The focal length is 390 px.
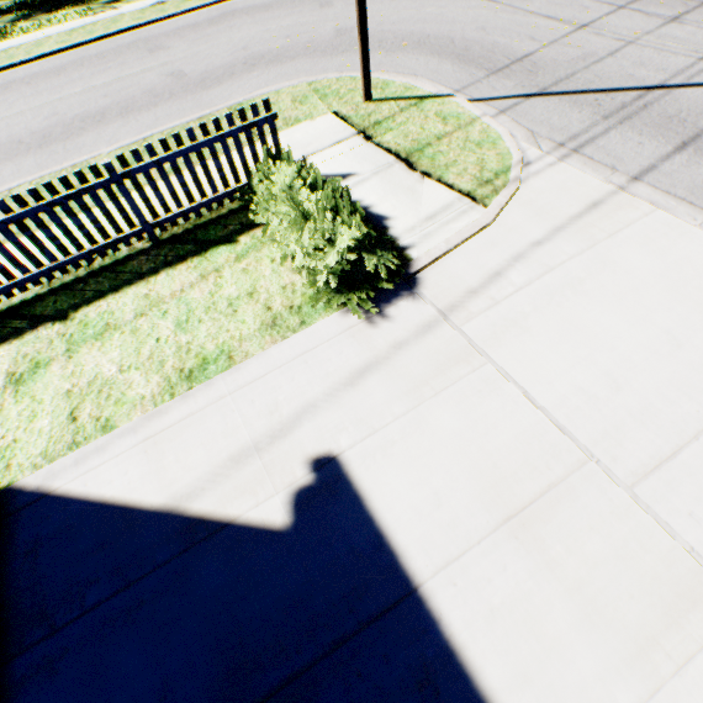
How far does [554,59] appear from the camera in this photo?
322 inches

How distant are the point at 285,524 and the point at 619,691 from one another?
8.40 ft

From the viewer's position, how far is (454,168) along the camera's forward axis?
6137 millimetres

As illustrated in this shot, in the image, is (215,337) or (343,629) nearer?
(343,629)

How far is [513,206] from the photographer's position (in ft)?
18.1

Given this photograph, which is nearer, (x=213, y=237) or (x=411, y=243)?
(x=411, y=243)

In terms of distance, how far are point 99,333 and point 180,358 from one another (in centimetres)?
133

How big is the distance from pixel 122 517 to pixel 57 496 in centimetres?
79

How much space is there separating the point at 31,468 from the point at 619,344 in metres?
6.18

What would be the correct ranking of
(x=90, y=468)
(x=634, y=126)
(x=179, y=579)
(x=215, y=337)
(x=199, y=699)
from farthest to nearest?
(x=634, y=126)
(x=215, y=337)
(x=90, y=468)
(x=179, y=579)
(x=199, y=699)

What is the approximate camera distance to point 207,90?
9388mm

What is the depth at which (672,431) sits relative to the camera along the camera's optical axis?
3.55 m

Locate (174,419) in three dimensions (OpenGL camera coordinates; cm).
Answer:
(-189, -73, -417)

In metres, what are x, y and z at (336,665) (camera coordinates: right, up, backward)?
(-0.11, -2.26, -2.86)

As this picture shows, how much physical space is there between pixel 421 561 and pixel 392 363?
6.28 feet

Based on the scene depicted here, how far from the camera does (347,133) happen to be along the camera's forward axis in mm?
7156

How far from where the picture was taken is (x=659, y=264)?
465 centimetres

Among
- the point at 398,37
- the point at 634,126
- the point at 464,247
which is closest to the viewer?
the point at 464,247

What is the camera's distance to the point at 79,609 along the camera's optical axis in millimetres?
3223

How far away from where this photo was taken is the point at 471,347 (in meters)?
4.31

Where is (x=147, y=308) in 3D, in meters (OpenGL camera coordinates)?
(-2.74, 0.57, -5.21)

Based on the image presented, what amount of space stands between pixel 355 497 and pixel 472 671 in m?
1.43

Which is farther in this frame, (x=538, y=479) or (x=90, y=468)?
(x=90, y=468)
